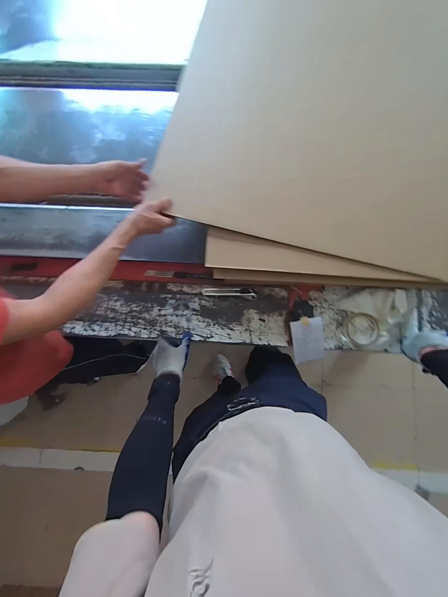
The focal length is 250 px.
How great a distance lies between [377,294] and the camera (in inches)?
24.33

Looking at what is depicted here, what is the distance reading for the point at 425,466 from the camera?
0.979 m

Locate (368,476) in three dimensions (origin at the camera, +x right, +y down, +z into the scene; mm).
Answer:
(155, 192, 269)

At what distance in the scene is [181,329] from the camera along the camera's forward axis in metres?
0.637

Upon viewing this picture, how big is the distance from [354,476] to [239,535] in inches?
5.23

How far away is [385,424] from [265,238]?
40.28 inches

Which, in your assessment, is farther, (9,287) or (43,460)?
(43,460)

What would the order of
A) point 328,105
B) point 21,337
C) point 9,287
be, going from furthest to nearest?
point 9,287, point 328,105, point 21,337

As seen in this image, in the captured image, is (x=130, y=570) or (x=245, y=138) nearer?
(x=130, y=570)

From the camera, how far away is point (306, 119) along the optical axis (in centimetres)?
52.0

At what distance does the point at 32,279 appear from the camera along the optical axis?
61.9 cm

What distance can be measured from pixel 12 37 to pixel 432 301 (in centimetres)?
143.1

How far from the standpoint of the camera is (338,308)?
25.21 inches

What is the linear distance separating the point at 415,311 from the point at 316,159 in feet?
1.347

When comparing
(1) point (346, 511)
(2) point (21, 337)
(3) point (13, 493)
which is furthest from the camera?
(3) point (13, 493)

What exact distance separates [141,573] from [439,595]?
0.760ft

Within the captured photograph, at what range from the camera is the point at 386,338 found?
60.6cm

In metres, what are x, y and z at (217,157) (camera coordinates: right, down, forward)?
(-0.015, -0.327, 0.578)

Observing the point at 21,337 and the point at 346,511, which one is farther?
the point at 21,337

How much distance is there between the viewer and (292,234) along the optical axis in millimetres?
587

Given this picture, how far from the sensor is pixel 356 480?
0.833ft

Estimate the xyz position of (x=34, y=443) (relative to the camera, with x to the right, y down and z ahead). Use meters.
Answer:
(-0.847, 0.649, 1.117)

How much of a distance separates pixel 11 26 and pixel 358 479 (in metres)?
1.408
